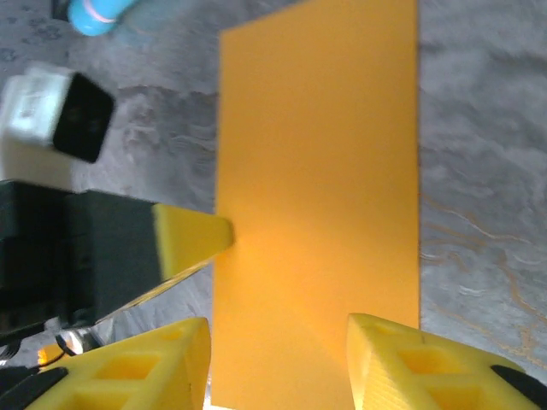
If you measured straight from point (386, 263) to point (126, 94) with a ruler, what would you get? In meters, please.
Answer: around 0.357 m
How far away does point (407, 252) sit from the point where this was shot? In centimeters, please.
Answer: around 13.7 cm
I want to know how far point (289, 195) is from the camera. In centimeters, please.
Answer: around 18.5 cm
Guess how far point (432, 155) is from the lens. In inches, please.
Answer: around 5.1 in
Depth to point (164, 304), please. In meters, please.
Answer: around 0.311 m
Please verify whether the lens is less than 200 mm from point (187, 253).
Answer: yes
